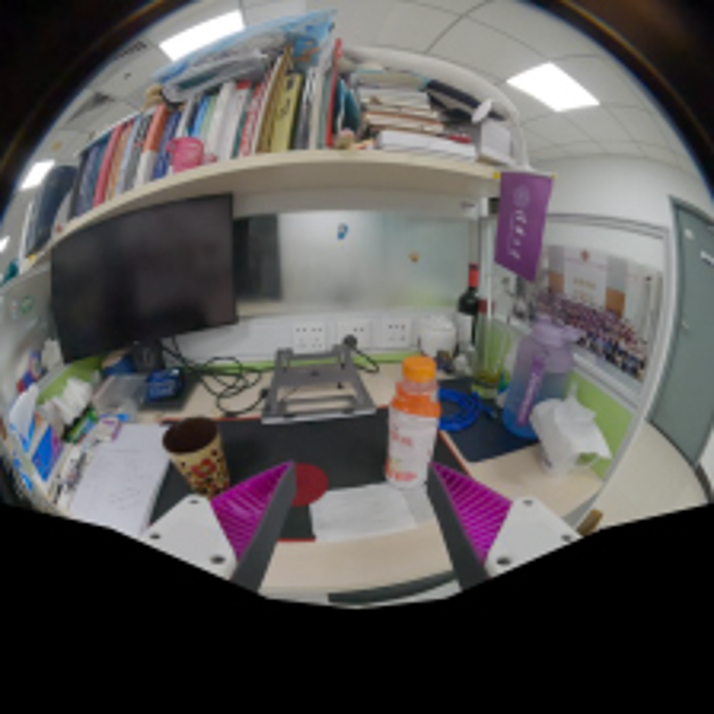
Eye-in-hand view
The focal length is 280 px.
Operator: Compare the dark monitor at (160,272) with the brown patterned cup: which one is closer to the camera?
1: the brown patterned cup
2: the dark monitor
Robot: 1: the brown patterned cup
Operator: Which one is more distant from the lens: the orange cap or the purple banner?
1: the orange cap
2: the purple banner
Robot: 2: the purple banner
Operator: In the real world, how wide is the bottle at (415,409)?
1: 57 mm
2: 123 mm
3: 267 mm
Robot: 1: 57 mm
